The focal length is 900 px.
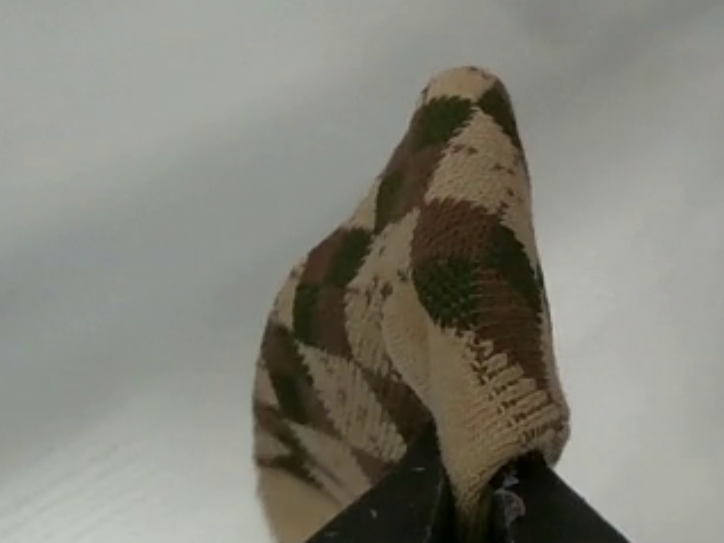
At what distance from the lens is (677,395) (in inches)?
15.97

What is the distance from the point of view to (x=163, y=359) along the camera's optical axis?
407 mm

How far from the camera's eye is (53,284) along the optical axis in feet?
1.394

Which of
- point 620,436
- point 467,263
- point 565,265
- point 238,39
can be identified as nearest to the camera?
point 467,263

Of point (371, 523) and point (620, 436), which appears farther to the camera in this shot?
point (620, 436)

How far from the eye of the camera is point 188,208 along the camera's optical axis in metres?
0.449

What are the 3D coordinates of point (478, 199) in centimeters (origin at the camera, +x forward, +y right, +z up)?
(13.6, 1.8, 1.1)

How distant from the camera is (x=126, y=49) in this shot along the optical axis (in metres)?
0.501

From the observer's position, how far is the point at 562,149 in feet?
1.576

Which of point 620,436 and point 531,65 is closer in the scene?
point 620,436

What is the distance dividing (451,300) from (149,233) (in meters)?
0.336

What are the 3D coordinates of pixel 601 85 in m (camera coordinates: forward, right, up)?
(0.506, 0.139, 0.108)

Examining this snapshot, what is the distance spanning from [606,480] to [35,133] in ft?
1.056

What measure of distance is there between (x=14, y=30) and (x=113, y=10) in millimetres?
51

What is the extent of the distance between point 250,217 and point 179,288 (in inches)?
1.96

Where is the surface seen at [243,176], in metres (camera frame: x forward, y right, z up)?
(0.461, -0.057, 0.047)

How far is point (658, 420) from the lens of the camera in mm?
399

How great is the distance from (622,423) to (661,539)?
5.5 cm

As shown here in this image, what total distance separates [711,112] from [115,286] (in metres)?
0.337

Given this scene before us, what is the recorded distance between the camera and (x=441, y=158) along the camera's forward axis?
0.146 meters

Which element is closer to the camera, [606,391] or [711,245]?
[606,391]

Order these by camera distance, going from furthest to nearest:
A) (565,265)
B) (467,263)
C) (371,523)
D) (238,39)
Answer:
(238,39), (565,265), (467,263), (371,523)

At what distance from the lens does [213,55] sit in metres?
0.502
